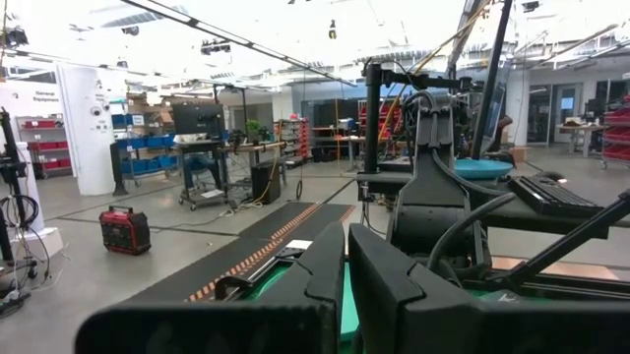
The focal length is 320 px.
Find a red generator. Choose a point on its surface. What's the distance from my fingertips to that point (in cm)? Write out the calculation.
Where the fingertips would meet: at (347, 235), depth ≈ 11.0 cm
Red generator: at (124, 228), depth ≈ 305.2 cm
Forward = object depth − fingertip depth = 305.2 − 11.0 = 294.2 cm
Right of the fingertips ≈ -187.7 cm
Down from the fingertips ≈ 44.9 cm
Total distance = √(forward² + right² + down²) = √(294.2² + (-187.7)² + 44.9²) = 351.9 cm
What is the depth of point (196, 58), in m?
5.683
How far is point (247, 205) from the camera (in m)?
4.494
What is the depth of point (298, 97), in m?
6.034
